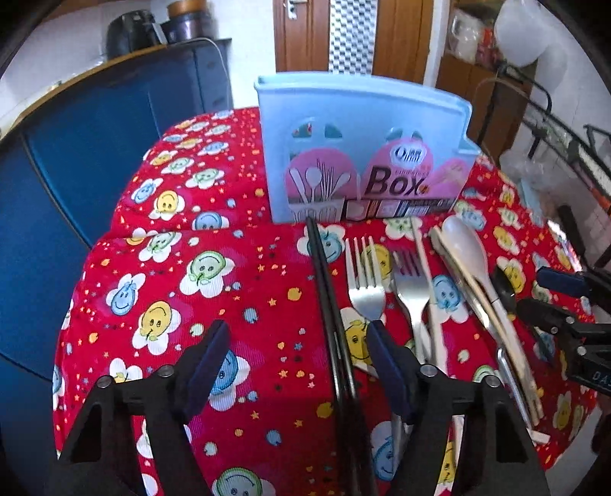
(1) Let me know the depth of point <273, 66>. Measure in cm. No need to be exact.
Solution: Roughly 102cm.
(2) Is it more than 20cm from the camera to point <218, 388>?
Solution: nope
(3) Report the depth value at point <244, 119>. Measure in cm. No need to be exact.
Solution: Approximately 33cm.
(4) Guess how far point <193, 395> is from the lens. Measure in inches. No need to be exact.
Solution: It's about 3in away.
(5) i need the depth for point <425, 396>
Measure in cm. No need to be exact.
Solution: Approximately 6cm.
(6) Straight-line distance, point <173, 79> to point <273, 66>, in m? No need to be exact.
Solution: Looks like 0.68m.
